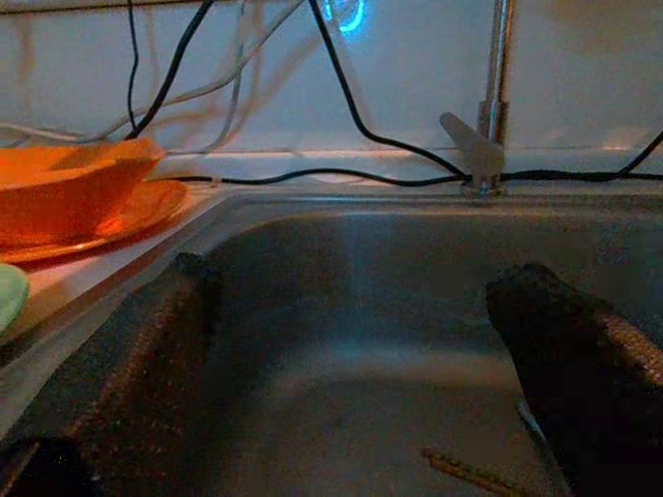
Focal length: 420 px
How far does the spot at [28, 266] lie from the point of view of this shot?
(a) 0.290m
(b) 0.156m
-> (a) 0.290m
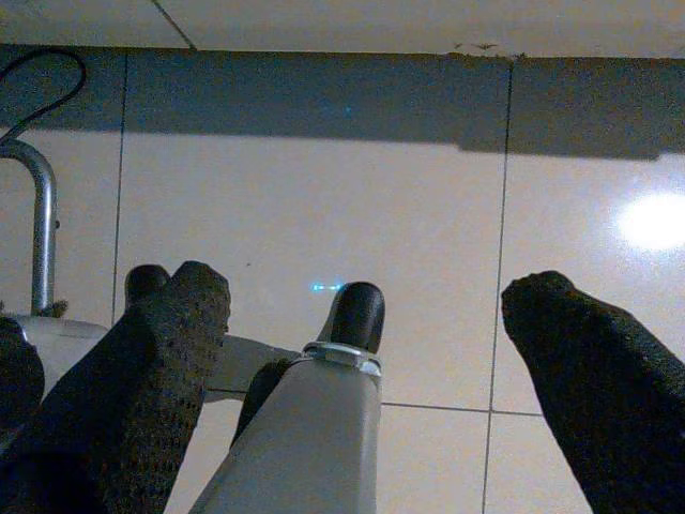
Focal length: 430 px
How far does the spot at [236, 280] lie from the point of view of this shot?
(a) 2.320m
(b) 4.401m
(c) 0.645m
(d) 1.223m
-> (c) 0.645m
